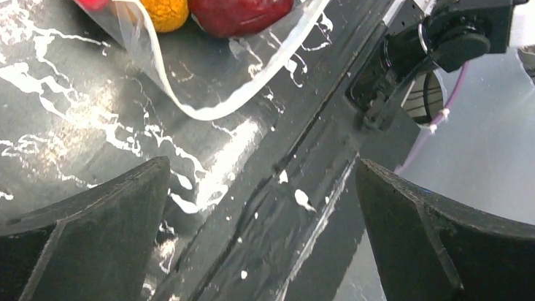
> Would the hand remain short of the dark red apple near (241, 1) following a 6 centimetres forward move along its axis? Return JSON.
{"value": true}
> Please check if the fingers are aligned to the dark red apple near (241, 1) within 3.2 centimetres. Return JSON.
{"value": true}
